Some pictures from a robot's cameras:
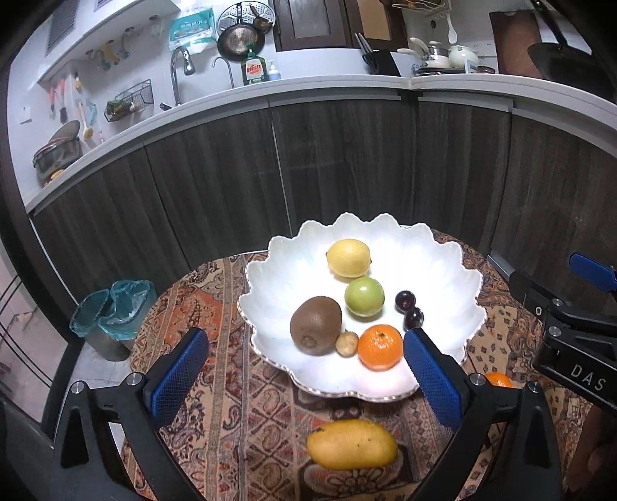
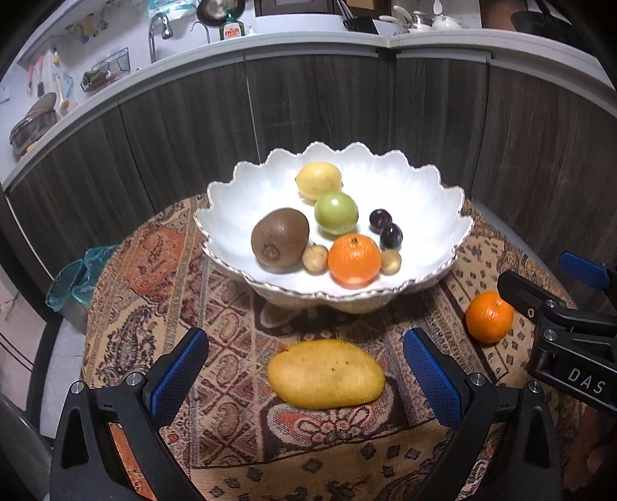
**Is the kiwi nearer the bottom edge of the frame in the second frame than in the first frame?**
no

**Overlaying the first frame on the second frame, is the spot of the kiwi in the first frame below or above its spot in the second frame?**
below

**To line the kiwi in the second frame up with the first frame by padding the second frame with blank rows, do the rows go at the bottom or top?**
top

